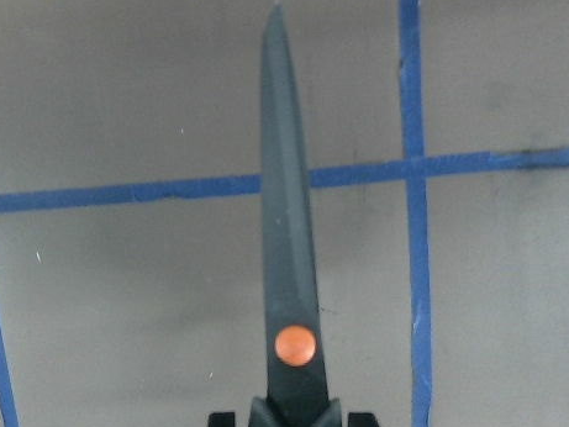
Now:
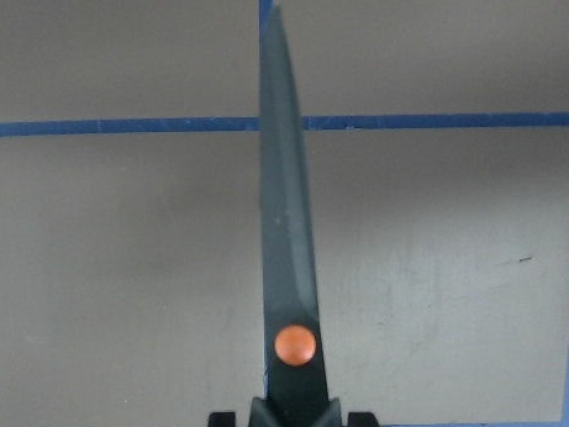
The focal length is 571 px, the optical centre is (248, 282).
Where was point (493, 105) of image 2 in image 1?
out of view
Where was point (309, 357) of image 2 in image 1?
moved
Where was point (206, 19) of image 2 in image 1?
out of view
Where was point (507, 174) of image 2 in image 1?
out of view
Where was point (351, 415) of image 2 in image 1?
on the gripper
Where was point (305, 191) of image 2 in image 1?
moved
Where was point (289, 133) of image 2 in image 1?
moved
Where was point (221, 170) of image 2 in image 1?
out of view
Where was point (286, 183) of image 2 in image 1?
moved
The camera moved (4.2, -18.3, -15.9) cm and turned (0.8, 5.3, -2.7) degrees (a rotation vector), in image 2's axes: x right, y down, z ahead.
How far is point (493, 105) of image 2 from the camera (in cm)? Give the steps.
Match in image 1: out of view, so can't triangulate
Depth ≈ 41.6 cm
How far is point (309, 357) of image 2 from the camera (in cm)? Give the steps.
Match in image 1: it moved, so can't triangulate
Depth ≈ 14.0 cm
